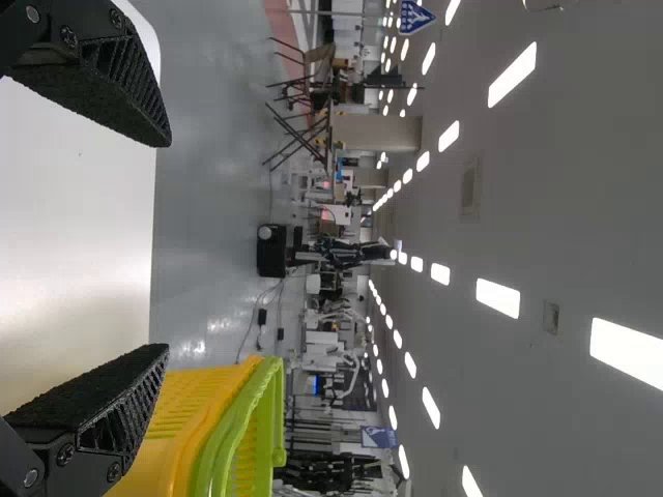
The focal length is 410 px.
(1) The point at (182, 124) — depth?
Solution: About 2405 mm
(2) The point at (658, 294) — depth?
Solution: About 2263 mm
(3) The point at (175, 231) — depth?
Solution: About 2379 mm
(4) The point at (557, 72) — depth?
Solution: About 3478 mm
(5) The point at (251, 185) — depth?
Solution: About 4083 mm
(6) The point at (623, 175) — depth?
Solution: About 2607 mm
